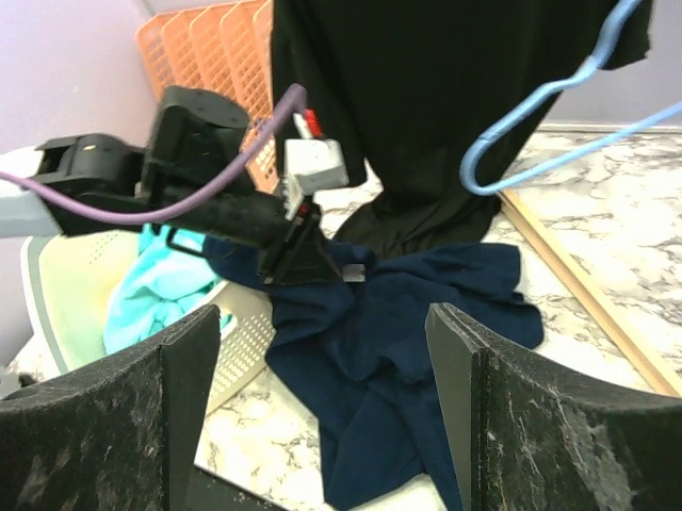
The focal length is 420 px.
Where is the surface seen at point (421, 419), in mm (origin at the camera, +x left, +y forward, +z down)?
(-84, 450, 175)

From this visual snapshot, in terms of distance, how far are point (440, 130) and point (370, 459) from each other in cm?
44.0

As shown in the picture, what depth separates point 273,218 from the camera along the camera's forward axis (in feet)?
1.294

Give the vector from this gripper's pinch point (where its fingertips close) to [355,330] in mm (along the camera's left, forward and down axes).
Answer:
(-23, 400, 77)

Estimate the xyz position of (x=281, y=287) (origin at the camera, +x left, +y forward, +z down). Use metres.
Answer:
(0.070, 0.484, 0.035)

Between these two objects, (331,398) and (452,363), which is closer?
(452,363)

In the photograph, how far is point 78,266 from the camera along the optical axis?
693 millimetres

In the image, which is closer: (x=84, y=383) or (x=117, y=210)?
(x=84, y=383)

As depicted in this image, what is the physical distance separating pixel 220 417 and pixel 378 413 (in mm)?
241

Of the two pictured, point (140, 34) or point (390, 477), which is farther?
point (140, 34)

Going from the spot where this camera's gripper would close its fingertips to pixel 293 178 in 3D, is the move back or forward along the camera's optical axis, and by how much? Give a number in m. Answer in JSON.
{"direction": "forward", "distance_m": 0.219}

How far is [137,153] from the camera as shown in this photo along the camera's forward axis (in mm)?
363

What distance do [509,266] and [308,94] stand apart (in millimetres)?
352

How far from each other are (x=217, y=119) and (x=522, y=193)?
536mm

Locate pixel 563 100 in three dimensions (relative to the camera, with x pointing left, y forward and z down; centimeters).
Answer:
(-38.8, 73.3, -27.7)

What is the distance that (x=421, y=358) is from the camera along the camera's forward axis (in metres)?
0.462

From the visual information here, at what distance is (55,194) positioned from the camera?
310 millimetres

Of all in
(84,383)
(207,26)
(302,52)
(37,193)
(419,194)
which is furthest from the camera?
(207,26)

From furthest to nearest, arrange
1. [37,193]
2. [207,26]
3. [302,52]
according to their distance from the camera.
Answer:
1. [207,26]
2. [302,52]
3. [37,193]

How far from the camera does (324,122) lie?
0.558 metres

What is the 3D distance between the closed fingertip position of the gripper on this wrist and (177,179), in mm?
256

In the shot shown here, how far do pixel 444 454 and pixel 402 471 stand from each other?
2.12 inches

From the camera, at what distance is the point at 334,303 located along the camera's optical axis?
485 mm

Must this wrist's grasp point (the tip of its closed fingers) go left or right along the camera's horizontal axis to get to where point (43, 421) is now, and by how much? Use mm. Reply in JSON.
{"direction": "left", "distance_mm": 35}

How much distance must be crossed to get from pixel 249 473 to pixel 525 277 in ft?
1.489

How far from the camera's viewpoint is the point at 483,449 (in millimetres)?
94

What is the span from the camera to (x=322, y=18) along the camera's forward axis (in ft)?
1.547
